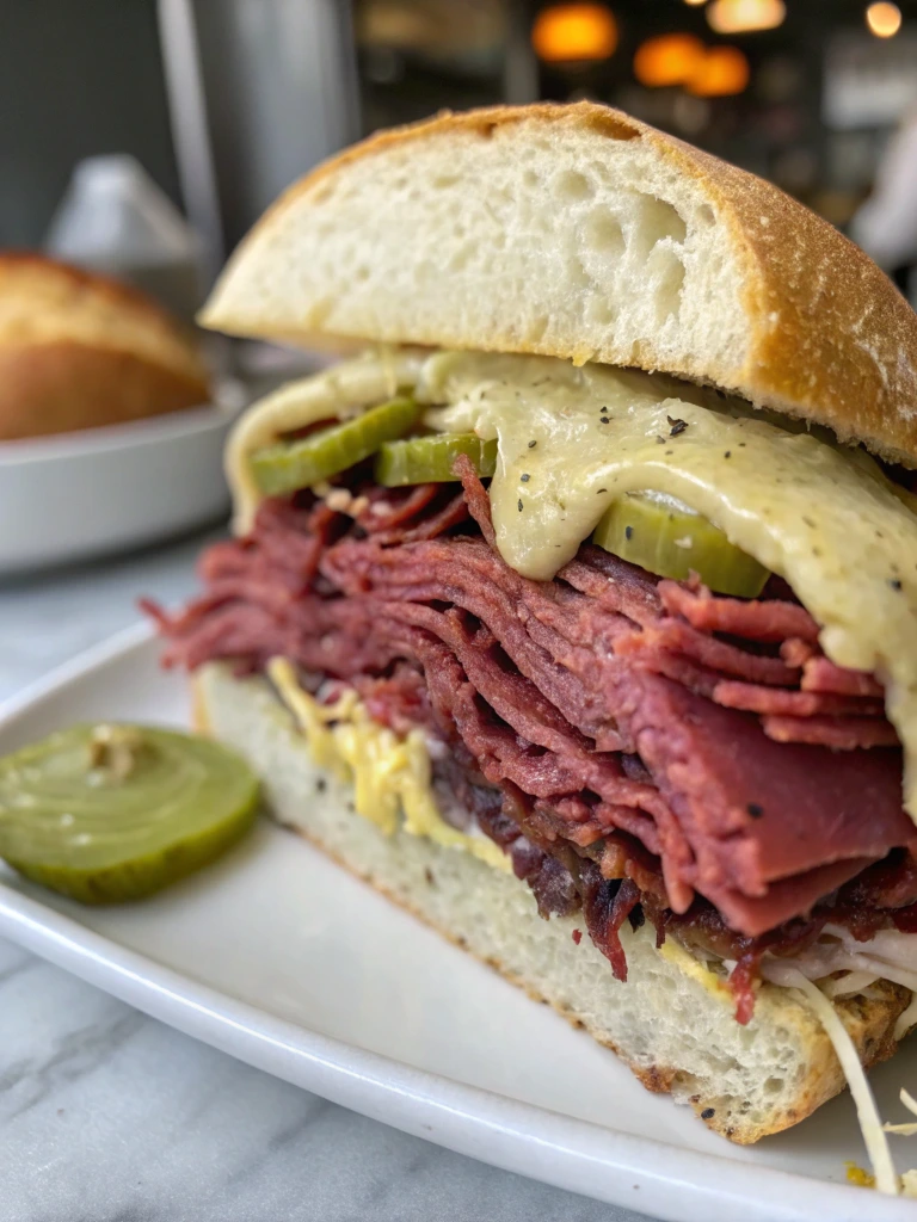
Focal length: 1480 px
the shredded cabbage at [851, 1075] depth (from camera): 22 cm.
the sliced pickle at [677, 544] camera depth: 23 cm.
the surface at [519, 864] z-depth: 27 cm.
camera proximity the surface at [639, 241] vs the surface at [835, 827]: The surface at [835, 827].
